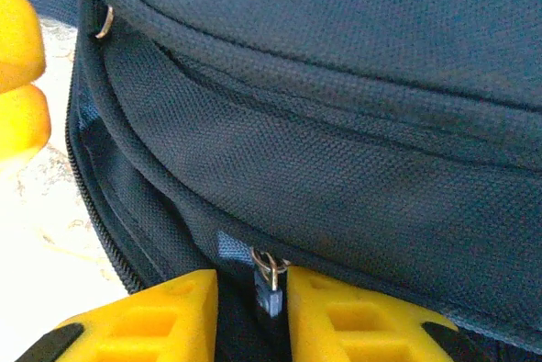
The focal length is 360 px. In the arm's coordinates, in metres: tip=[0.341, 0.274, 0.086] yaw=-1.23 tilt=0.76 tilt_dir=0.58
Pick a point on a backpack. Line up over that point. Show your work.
Backpack: pixel (313, 98)
Going straight down, the gripper lands at: (254, 285)
Gap right in the picture ≈ 0.020 m
Gap up in the picture ≈ 0.034 m
Picture right, in the arm's axes = (cos(yaw), sin(yaw)) = (cos(-1.23), sin(-1.23)) = (0.334, -0.942)
Picture up, in the arm's axes = (-sin(yaw), cos(yaw)) = (0.942, 0.334)
Move = gap right × picture right + gap up × picture up = 0.020 × (0.334, -0.942) + 0.034 × (0.942, 0.334) = (0.039, -0.007) m
Target = tip + move = (0.341, 0.274) + (0.039, -0.007) = (0.380, 0.267) m
Distance to move = √(0.039² + (-0.007)²) = 0.040 m
Lined up already (within 0.02 m)? 0.040 ≥ 0.02, so no
